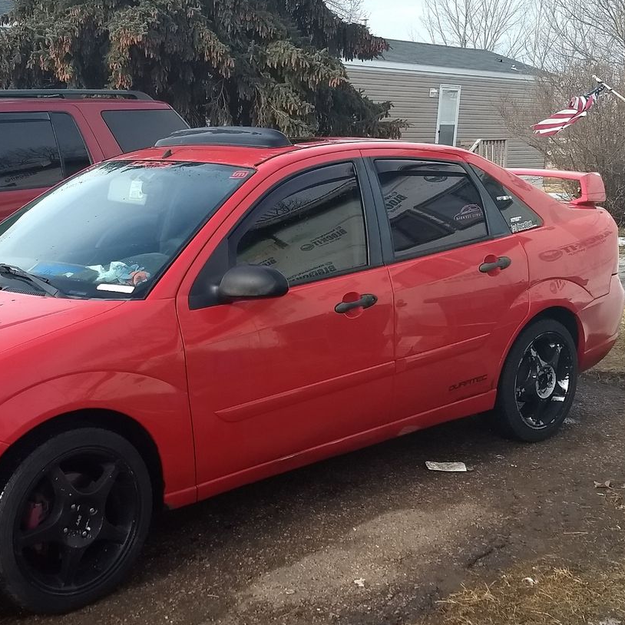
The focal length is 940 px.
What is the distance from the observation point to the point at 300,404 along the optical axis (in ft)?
13.2

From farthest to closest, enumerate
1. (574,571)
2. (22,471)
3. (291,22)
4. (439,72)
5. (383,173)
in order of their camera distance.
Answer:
(439,72) → (291,22) → (383,173) → (574,571) → (22,471)

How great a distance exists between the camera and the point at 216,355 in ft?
12.1

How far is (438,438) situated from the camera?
549 centimetres

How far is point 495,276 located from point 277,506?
162cm

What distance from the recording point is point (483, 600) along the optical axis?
11.5ft

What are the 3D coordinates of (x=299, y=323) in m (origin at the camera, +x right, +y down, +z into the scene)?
(-0.06, 0.05, 3.96)

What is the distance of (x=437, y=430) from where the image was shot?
5638mm

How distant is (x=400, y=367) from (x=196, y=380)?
119 centimetres

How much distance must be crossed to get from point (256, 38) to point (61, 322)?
1015 cm

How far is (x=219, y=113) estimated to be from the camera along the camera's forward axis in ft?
41.4

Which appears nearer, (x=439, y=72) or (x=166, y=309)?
(x=166, y=309)

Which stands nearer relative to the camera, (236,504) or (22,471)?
(22,471)

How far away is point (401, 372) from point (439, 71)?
74.8ft

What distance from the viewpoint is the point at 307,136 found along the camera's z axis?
12.7m

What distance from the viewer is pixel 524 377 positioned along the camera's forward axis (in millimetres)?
5279

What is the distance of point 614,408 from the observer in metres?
6.21

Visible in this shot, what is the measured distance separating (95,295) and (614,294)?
11.1 ft

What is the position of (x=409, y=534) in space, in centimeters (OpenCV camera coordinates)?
(42, 97, 413)

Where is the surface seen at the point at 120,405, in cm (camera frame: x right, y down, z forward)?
(-70, 34, 337)

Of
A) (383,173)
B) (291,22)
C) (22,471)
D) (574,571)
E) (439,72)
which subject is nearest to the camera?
(22,471)

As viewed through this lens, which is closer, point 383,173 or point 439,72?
point 383,173

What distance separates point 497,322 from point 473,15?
48.4 m
